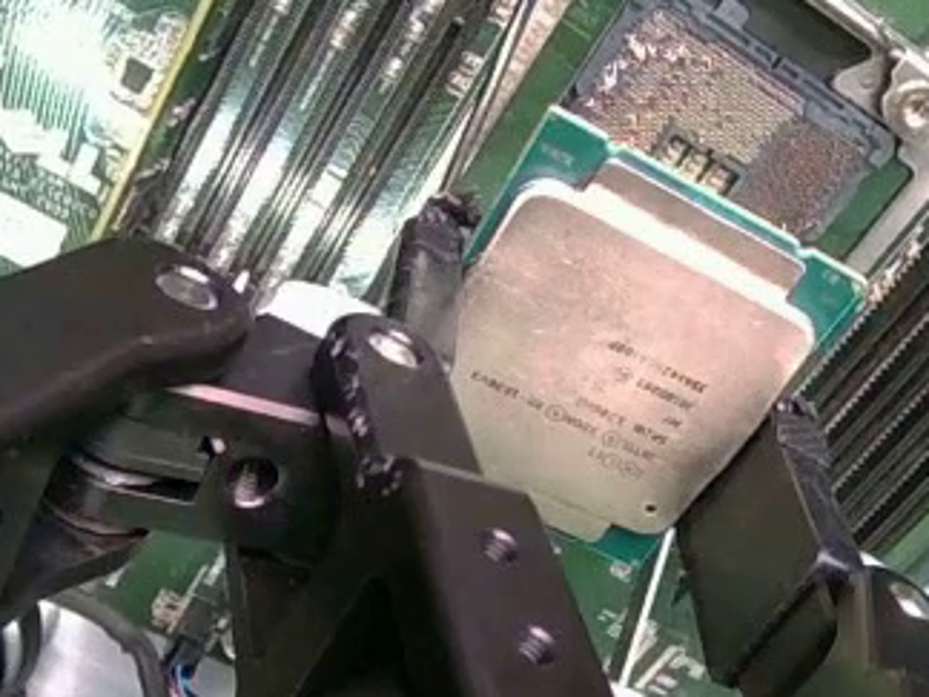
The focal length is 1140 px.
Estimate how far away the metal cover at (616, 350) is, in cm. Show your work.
True size ≈ 4.2 cm
Edge pixels: (483, 257), (743, 439)
Size in the image = √((743 − 483)² + (439 − 257)²) = 317 px
Distance from the camera = focal length × true size / size in the image = 1140 × 4.2 / 317 = 15.1 cm
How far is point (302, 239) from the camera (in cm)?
20.2
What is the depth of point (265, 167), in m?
0.195
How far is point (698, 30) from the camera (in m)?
0.182
